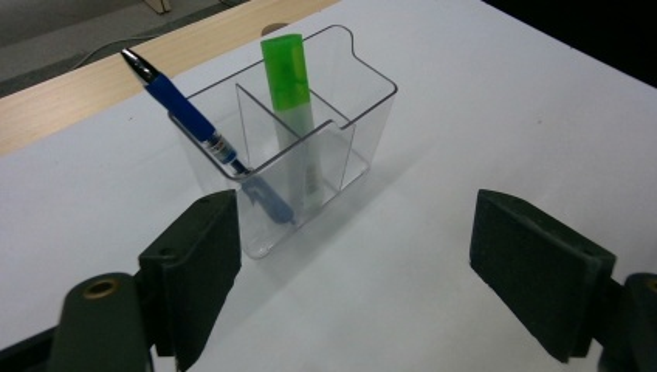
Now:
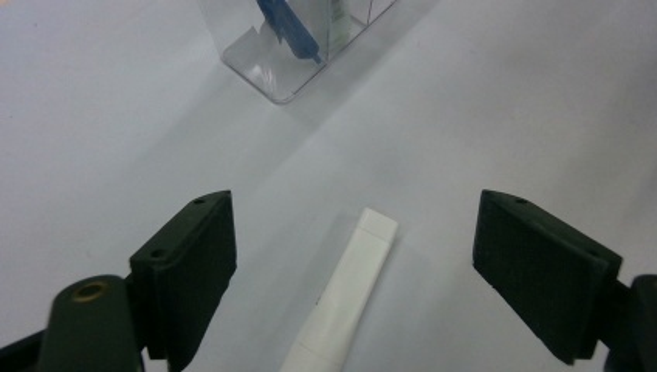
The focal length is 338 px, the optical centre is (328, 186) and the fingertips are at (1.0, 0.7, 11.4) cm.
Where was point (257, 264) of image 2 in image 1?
out of view
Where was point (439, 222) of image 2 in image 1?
out of view
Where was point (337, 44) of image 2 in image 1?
[310, 210]
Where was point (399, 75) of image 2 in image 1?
[362, 239]
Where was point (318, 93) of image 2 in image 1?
[290, 251]
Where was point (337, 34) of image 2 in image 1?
[310, 204]
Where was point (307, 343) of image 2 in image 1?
out of view
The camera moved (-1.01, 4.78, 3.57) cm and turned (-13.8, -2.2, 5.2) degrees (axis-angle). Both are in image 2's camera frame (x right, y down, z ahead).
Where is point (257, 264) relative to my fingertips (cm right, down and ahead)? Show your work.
Match in image 1: out of view, so can't triangulate
Depth ~ 17.6 cm
Right of the camera = (x - centre x) * depth / focal length = (257 - 328) * 17.6 / 338 = -3.7 cm
Down from the camera = (y - centre y) * depth / focal length = (264 - 186) * 17.6 / 338 = 4.1 cm
From the fingertips = (right, down, depth) - fingertips = (-3.7, 4.1, 17.6) - (1.0, 0.7, 11.4) = (-4.7, 3.4, 6.2) cm
Between the fingers? no
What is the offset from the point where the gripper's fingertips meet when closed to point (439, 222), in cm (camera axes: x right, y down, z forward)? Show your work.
Match in image 1: out of view, so can't triangulate
Depth ~ 18.5 cm
Right of the camera = (x - centre x) * depth / focal length = (439 - 328) * 18.5 / 338 = 6.1 cm
Down from the camera = (y - centre y) * depth / focal length = (222 - 186) * 18.5 / 338 = 2.0 cm
From the fingertips = (right, down, depth) - fingertips = (6.1, 2.0, 18.5) - (1.0, 0.7, 11.4) = (5.1, 1.3, 7.1) cm
Between the fingers? no
